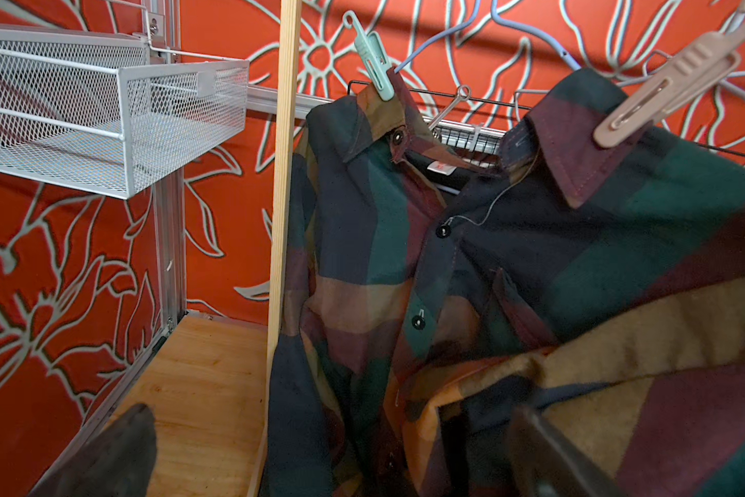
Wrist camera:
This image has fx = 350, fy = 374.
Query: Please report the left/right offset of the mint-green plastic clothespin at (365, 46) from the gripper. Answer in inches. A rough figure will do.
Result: 1 in to the right.
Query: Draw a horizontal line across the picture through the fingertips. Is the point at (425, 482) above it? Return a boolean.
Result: False.
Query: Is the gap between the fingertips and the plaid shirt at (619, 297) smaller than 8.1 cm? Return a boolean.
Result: False
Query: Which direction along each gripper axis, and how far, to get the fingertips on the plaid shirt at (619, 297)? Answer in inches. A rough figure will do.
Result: 6 in to the right, 1 in down and 3 in forward.
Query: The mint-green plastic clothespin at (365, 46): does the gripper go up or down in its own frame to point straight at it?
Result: Up.
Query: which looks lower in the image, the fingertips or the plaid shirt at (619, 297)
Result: The fingertips.
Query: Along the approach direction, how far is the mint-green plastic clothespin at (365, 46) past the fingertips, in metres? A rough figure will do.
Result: Approximately 0.28 m.
